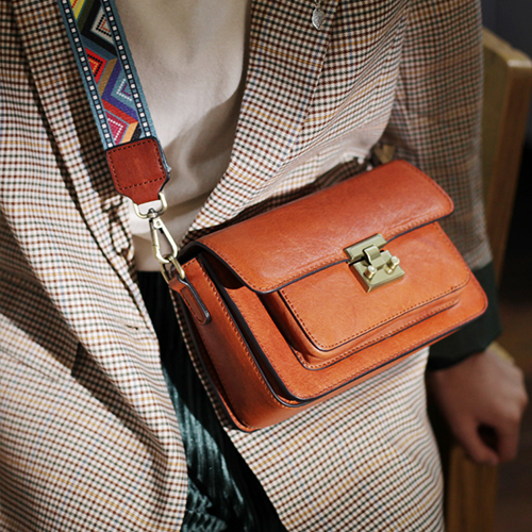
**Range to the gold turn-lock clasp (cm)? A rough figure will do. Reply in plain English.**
In camera coordinates, the gold turn-lock clasp has a depth of 56 cm.

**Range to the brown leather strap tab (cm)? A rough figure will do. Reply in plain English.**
In camera coordinates, the brown leather strap tab has a depth of 56 cm.

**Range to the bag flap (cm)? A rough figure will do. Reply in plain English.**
In camera coordinates, the bag flap has a depth of 57 cm.

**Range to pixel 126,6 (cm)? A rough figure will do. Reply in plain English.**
In camera coordinates, pixel 126,6 has a depth of 55 cm.

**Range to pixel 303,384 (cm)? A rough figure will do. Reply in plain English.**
In camera coordinates, pixel 303,384 has a depth of 55 cm.

